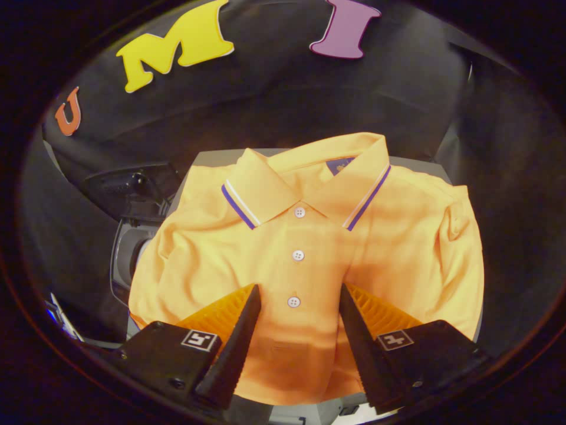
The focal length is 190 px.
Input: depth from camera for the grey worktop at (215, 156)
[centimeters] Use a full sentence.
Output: Seen from the camera, the grey worktop at (215, 156) lies at a depth of 23.9 cm.
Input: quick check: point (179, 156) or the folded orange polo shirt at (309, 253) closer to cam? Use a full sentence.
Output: When point (179, 156) and the folded orange polo shirt at (309, 253) are compared by distance to the camera, the closer is the folded orange polo shirt at (309, 253).
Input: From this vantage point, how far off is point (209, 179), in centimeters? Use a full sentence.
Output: The z-distance from the camera to point (209, 179) is 18.8 cm.
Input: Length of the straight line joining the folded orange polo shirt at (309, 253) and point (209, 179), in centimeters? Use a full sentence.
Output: The segment joining the folded orange polo shirt at (309, 253) and point (209, 179) has a length of 13.5 cm.
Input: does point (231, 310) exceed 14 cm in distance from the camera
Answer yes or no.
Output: no
